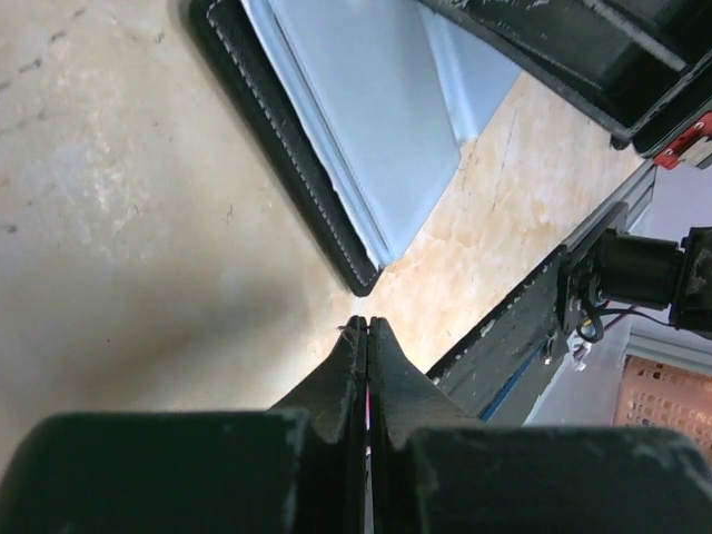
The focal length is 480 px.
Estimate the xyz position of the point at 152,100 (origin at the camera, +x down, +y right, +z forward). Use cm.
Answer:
(-3.5, -4.3, 10.2)

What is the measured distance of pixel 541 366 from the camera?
36.9 centimetres

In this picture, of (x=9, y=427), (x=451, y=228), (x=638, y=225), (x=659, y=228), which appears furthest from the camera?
(x=659, y=228)

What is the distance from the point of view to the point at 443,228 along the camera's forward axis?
0.705ft

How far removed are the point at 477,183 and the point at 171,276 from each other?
16.3cm

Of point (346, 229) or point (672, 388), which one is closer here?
point (346, 229)

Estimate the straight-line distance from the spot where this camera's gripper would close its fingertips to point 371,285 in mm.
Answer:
23

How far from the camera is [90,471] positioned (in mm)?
32

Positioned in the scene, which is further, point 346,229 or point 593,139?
point 593,139

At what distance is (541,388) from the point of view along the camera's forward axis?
0.382 meters

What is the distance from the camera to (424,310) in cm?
21.7

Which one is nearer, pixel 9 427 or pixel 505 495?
pixel 505 495

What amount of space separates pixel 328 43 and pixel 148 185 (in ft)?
0.193

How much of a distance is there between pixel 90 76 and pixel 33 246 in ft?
0.112

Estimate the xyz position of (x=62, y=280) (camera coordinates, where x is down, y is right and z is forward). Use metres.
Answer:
(0.003, -0.058, 0.096)

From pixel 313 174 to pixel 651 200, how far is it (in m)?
0.693

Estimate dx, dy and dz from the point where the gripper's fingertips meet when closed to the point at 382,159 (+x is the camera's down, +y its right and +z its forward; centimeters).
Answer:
(-5.3, 0.4, 0.3)

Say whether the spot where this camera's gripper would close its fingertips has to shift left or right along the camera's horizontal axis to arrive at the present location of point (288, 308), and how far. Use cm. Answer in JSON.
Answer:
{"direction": "left", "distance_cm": 2.4}

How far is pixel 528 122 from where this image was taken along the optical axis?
10.58 inches

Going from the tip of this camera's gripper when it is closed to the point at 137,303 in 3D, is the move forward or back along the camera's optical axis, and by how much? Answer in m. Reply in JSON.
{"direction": "back", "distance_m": 0.040}

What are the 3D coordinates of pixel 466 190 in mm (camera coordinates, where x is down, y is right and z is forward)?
(-36, 52, 224)

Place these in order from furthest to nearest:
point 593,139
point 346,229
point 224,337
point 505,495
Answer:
point 593,139
point 346,229
point 224,337
point 505,495

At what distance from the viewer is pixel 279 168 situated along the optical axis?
0.129 m

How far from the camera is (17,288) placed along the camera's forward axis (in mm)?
90

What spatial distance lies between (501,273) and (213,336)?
19.7 centimetres

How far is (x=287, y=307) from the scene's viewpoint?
0.484 feet
